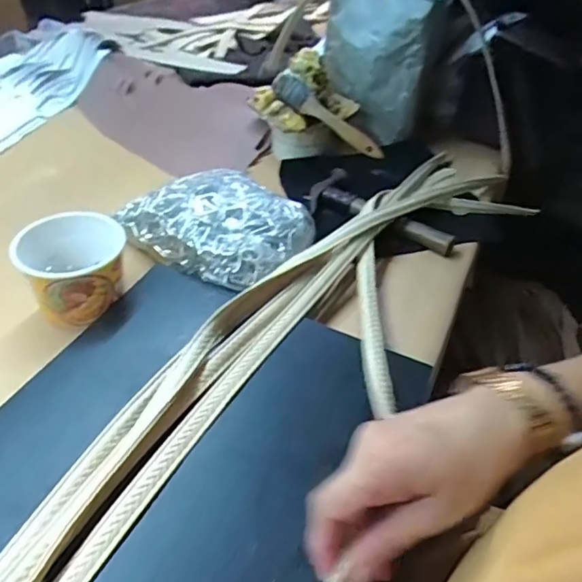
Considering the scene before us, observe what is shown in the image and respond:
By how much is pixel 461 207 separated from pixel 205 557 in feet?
1.714

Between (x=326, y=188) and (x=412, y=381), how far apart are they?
312 millimetres

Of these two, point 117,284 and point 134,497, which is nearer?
point 134,497

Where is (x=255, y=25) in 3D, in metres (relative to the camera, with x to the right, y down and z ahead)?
(-0.081, -0.616, 1.182)

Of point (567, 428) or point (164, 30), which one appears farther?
point (164, 30)

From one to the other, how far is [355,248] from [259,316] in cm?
14.0

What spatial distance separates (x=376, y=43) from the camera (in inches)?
28.44

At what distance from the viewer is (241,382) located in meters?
0.431

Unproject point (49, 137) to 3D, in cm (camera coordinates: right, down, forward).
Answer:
(-35.7, -22.7, 75.3)

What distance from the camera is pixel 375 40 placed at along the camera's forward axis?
727 millimetres

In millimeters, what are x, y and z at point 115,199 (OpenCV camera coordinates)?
(-265, -138, 768)

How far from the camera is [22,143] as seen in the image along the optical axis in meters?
0.743

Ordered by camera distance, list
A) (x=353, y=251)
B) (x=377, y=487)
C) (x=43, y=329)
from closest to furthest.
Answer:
(x=377, y=487) < (x=43, y=329) < (x=353, y=251)

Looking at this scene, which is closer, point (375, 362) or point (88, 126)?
point (375, 362)

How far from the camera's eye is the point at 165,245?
0.534 meters

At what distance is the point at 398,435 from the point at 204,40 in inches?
38.81

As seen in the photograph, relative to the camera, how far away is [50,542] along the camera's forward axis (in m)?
0.322

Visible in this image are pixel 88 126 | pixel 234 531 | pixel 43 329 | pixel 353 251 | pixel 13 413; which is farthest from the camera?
pixel 88 126

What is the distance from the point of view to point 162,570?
1.056 ft

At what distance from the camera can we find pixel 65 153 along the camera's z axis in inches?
29.95

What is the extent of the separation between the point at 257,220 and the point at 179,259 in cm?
9.2

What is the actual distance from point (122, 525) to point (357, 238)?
351 mm

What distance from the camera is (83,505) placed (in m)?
0.339
